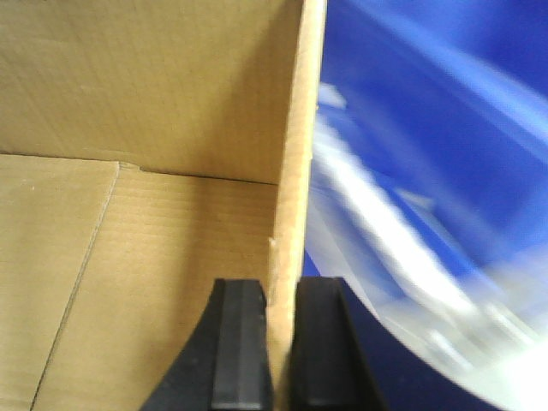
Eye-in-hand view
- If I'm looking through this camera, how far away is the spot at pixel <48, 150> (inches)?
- Looking through the camera, the spot at pixel <48, 150> is about 13.2 in away.
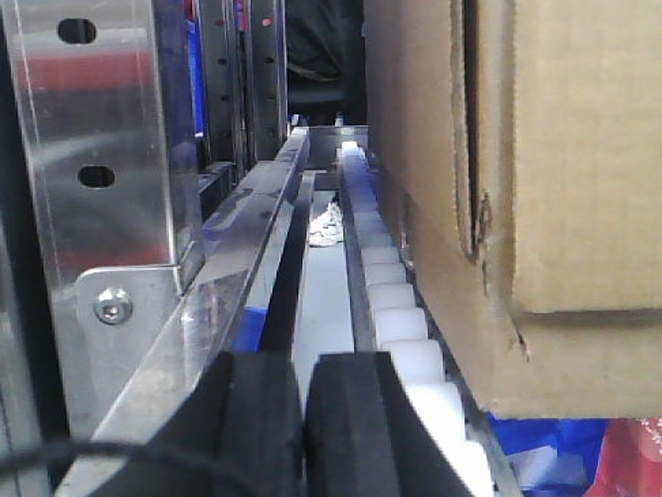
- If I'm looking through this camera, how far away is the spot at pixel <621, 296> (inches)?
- Looking through the camera, the spot at pixel <621, 296> is about 8.0 in away.
